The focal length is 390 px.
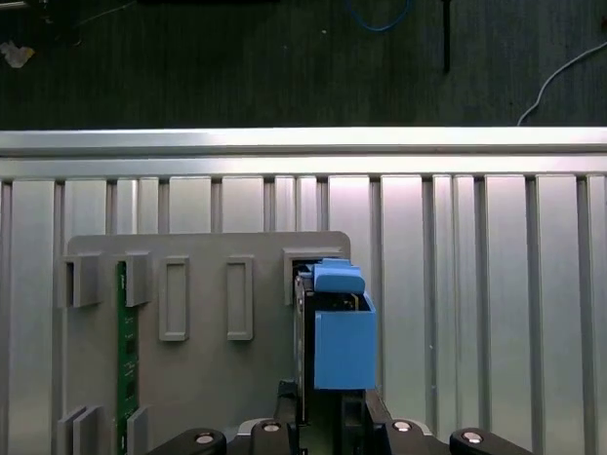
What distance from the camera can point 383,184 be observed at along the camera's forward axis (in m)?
0.290

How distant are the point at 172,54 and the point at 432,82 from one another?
76.1 centimetres

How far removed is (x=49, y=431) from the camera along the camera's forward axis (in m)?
0.280

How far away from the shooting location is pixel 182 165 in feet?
0.947

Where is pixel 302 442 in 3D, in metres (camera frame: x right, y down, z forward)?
(0.000, 0.069, 0.121)

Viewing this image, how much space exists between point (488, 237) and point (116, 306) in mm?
268

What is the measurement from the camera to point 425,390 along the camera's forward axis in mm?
285

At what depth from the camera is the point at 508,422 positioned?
0.930 feet

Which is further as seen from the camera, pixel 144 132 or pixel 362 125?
pixel 362 125

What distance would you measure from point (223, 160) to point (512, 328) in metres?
0.252

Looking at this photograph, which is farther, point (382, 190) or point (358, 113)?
point (358, 113)

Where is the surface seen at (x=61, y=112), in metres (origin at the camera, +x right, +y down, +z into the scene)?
(-0.694, -0.331, 1.105)

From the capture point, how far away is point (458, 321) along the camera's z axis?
287 mm

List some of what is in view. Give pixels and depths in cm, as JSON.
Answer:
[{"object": "disk", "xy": [343, 336], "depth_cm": 11.8}, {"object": "green circuit board", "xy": [127, 347], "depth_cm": 26.0}]

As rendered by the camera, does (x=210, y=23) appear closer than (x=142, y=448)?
No

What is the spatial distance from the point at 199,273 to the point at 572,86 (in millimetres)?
1313

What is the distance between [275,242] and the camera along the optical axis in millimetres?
279

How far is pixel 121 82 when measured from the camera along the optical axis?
1111 mm
